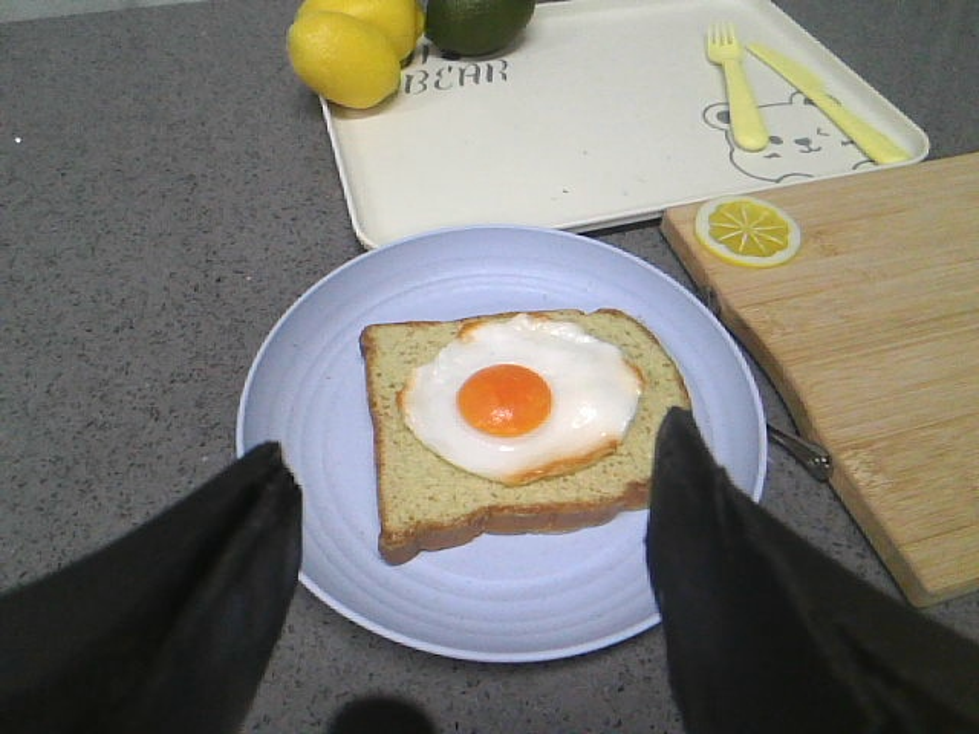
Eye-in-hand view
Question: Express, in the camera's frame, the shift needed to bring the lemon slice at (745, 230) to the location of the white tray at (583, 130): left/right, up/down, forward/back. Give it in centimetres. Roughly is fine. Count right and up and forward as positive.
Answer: (-8, +8, +10)

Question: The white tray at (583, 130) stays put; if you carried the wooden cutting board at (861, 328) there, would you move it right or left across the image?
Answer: left

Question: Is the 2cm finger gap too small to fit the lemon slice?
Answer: Yes

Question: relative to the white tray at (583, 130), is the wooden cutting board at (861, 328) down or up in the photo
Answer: down

